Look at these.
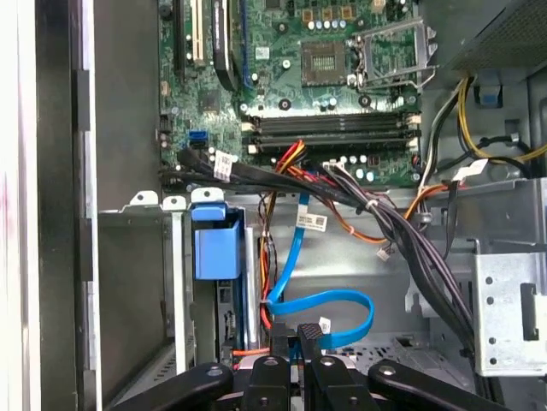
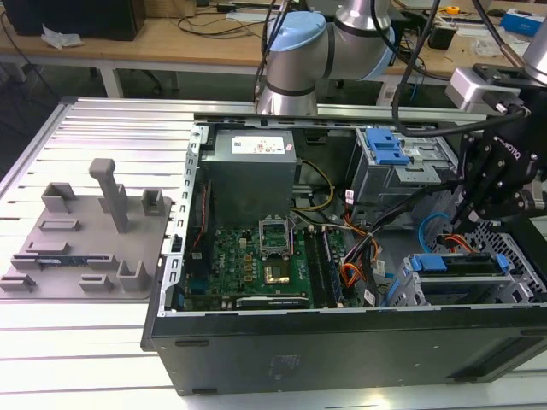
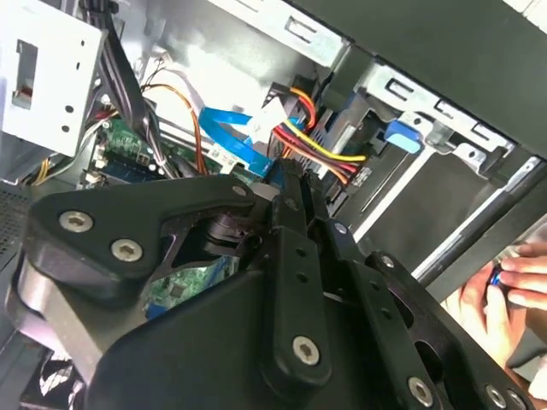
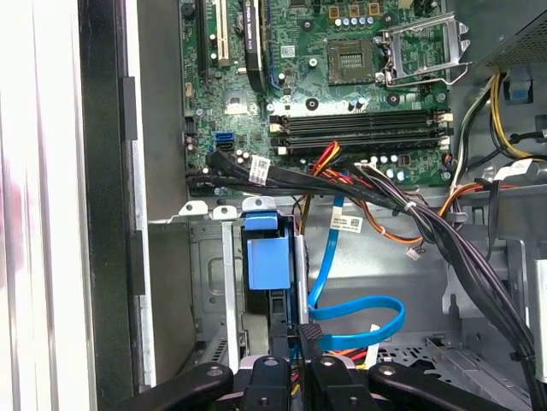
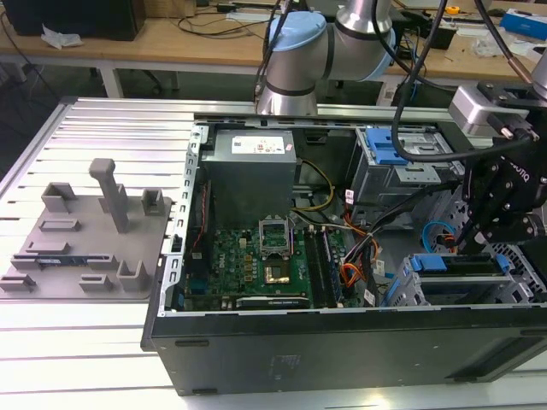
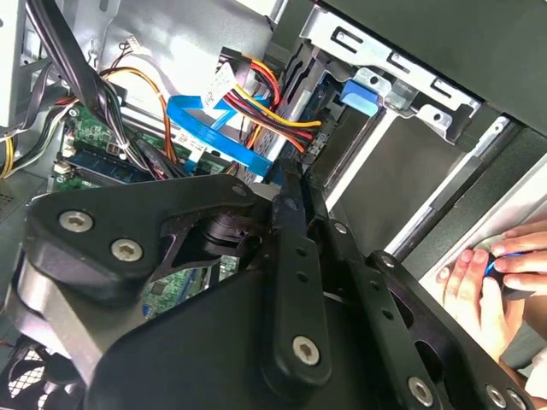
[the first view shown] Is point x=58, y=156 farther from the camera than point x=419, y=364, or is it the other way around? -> point x=419, y=364
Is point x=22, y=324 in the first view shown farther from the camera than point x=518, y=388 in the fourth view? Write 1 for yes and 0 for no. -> 1
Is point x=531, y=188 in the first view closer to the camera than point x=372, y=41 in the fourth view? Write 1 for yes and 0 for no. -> 1
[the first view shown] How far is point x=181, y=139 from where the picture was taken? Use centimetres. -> 32
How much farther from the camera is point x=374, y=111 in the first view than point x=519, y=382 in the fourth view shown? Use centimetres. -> 8
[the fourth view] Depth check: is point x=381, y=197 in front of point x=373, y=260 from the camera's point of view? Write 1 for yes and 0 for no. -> 1
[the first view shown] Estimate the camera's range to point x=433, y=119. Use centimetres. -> 31
